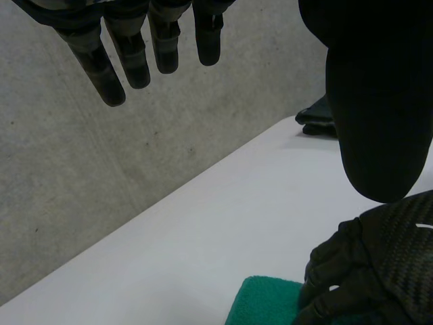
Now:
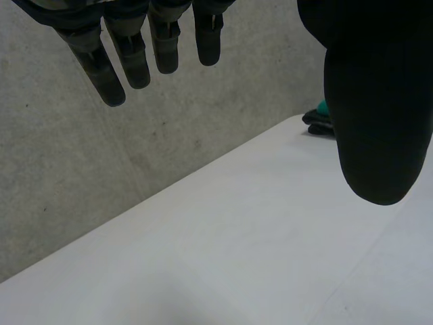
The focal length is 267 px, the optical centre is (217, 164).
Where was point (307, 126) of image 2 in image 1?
[301, 126]
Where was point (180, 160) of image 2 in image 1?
[175, 169]
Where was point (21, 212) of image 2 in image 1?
[11, 235]
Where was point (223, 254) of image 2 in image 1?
[227, 266]
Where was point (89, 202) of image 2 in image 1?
[83, 219]
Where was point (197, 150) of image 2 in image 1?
[191, 158]
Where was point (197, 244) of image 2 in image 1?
[199, 257]
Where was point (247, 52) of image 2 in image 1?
[236, 56]
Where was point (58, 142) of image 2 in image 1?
[47, 159]
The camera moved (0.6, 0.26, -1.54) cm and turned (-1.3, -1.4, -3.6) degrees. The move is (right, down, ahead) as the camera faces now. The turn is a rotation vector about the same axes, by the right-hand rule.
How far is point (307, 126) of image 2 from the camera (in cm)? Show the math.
In image 1: (301, 126)
Lens distortion: small
Without the rotation = (301, 126) rotated by (1.3, 1.4, 3.6) degrees = (311, 125)
Shift in x = 311 - 307 = 4 px, too small to triangulate
Estimated depth: about 84.1 cm
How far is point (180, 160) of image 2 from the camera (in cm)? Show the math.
In image 1: (175, 169)
Lens distortion: small
Without the rotation = (175, 169) rotated by (1.3, 1.4, 3.6) degrees = (182, 161)
Shift in x = 182 - 180 = 2 px, too small to triangulate
Estimated depth: about 77.4 cm
